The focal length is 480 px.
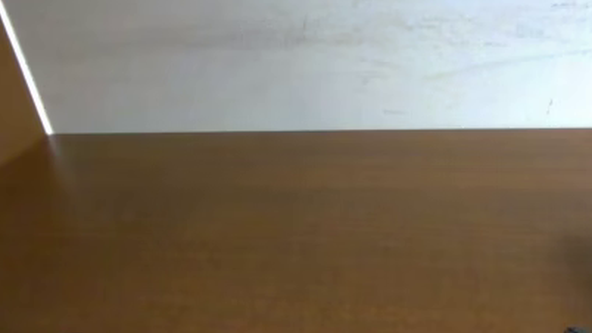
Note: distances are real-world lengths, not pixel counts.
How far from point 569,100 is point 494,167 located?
150 millimetres

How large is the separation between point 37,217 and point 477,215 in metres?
0.452

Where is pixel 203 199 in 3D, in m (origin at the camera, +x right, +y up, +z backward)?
(-0.097, -0.036, -0.515)

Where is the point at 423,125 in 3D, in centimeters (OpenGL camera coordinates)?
(16.6, 5.2, -61.5)

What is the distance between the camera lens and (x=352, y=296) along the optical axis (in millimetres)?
354

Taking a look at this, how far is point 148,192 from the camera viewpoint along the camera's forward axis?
544 mm

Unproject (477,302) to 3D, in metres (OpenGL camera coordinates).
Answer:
(0.131, -0.098, -0.333)

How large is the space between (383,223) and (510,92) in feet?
0.877

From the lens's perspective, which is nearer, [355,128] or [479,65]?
[479,65]

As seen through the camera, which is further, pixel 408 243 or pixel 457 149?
pixel 457 149

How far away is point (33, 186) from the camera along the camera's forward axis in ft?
1.949

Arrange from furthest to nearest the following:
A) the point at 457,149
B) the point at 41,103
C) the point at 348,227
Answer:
the point at 41,103 > the point at 457,149 > the point at 348,227

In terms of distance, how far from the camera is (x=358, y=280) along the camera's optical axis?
1.216 ft

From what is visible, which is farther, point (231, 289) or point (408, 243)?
point (408, 243)

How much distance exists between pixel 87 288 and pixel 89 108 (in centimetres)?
38.5

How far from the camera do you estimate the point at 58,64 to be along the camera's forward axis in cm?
69.5

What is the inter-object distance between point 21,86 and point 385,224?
57.2 centimetres

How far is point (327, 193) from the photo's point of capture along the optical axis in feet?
1.633

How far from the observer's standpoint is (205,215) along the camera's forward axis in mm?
487

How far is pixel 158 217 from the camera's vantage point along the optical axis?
1.621ft

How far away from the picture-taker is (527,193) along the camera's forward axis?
45.2 cm

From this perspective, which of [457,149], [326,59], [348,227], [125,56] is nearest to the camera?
[348,227]

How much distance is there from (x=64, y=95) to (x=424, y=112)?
0.512 meters
